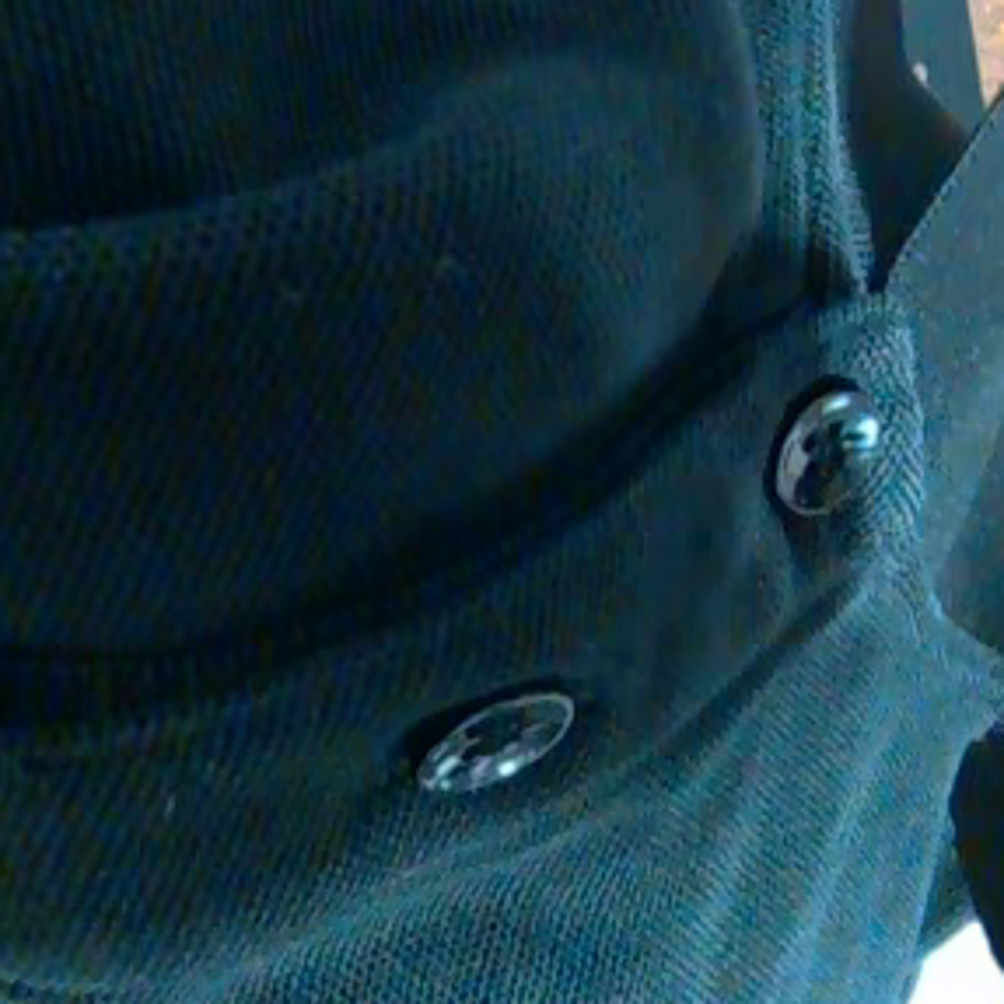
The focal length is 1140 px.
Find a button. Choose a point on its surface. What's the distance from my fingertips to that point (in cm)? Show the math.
Where the fingertips would meet: at (418, 782), depth ≈ 9.5 cm
Button: at (508, 732), depth ≈ 7.8 cm
Ahead = object depth - fingertip depth = 7.8 - 9.5 = -1.7 cm
Right of the fingertips ≈ 0.6 cm
Down from the fingertips ≈ -0.9 cm
Total distance = √(ahead² + right² + down²) = √((-1.7)² + 0.6² + (-0.9)²) = 2.0 cm
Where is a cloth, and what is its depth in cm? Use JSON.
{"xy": [316, 169], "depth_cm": 6.5}
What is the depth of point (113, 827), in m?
0.07
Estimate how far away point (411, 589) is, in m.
0.07
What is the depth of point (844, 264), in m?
0.10
